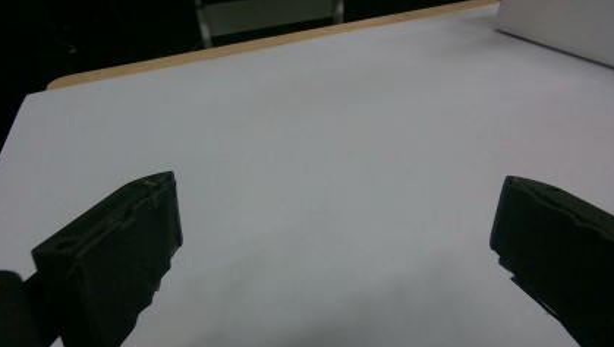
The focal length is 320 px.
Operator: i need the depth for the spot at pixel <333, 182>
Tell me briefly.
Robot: Close to 8.6 inches.
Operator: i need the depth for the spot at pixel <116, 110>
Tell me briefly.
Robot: Close to 12.0 inches.
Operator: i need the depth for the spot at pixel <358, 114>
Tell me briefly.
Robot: Close to 11.2 inches.
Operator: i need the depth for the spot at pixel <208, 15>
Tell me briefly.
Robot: Close to 61.5 inches.
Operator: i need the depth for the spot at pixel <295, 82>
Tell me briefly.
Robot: Close to 13.3 inches.
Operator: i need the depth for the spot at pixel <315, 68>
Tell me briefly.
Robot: Close to 14.3 inches.
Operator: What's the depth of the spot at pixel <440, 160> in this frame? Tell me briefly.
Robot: The spot at pixel <440, 160> sits about 9.2 inches away.
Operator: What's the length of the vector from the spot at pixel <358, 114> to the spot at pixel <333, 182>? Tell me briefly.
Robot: My estimate is 3.6 inches.
